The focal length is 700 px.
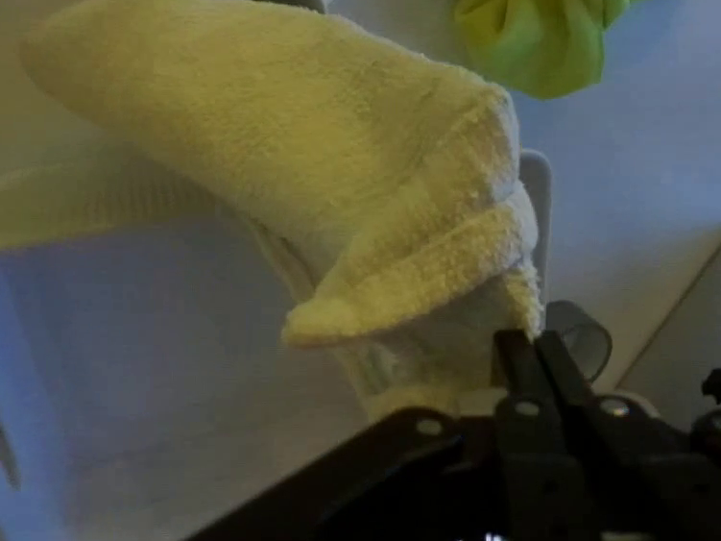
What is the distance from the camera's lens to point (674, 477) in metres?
0.10

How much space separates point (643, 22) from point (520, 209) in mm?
532

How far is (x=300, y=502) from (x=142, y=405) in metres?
0.53

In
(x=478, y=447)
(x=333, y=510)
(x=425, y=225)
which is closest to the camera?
(x=333, y=510)

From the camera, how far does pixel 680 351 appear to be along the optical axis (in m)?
0.74

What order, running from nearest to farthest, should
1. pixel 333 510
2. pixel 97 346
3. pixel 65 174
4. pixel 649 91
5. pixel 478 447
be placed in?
pixel 333 510 < pixel 478 447 < pixel 65 174 < pixel 97 346 < pixel 649 91

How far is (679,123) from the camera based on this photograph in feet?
2.18

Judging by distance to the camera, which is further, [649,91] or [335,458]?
[649,91]

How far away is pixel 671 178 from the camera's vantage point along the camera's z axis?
69.2cm

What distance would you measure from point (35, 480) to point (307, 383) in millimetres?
230

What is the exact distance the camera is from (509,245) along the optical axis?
6.23 inches

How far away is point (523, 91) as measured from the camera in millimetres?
584

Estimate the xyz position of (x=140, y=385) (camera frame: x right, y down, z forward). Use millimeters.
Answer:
(-180, 95, 590)

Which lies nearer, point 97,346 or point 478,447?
point 478,447

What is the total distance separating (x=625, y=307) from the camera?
2.477ft

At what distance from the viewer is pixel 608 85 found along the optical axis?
2.047 feet

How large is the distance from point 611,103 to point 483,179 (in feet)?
1.75

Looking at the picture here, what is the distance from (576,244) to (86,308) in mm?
453

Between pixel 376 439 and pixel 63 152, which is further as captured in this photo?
pixel 63 152

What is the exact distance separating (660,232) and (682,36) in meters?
0.20

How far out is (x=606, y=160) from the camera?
26.03 inches

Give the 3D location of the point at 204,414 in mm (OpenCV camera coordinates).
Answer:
(-136, 126, 625)

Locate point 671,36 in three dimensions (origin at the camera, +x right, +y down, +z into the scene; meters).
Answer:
(0.279, -0.210, 0.620)
